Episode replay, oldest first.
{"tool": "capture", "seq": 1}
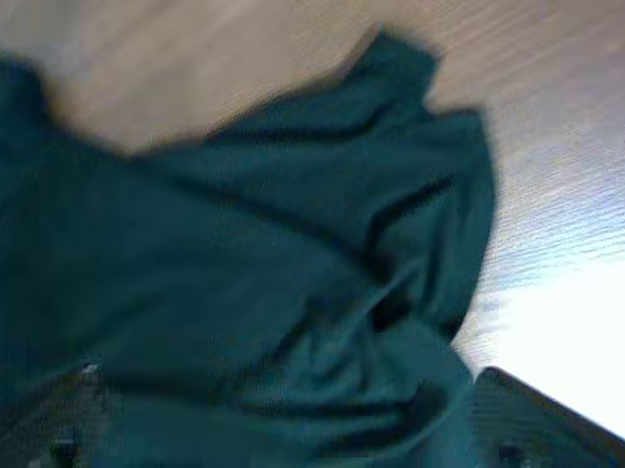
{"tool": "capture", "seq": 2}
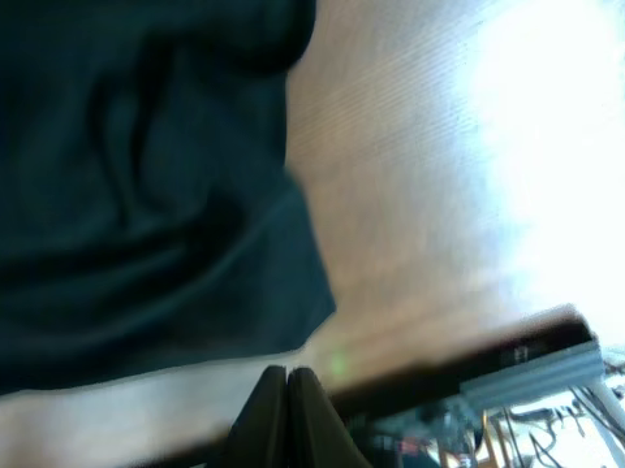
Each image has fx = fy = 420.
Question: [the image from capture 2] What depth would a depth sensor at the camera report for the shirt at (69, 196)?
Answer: Roughly 21.0 centimeters from the viewpoint.

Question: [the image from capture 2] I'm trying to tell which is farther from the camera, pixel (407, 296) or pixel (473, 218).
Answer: Pixel (407, 296), by depth.

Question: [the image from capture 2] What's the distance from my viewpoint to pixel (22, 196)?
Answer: About 20.8 centimeters.

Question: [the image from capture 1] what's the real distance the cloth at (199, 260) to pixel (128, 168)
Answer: 9.9 centimeters or so.

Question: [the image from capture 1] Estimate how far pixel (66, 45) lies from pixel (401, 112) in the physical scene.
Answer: Straight line: 28.9 centimeters.

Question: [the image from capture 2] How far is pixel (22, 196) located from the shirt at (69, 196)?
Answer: Roughly 2.4 centimeters in a straight line.

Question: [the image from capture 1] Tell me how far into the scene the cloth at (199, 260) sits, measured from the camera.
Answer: 34.3 centimeters, roughly.

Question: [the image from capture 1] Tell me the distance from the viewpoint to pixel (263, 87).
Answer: It's 31.7 centimeters away.

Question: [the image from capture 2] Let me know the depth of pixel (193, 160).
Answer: The camera is 20.2 centimeters from pixel (193, 160).

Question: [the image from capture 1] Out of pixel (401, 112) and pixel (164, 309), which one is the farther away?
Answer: It would be pixel (164, 309).

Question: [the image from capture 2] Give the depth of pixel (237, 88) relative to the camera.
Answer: Roughly 18.3 centimeters.

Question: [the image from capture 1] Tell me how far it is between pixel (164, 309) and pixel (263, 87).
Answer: It's about 20.3 centimeters.

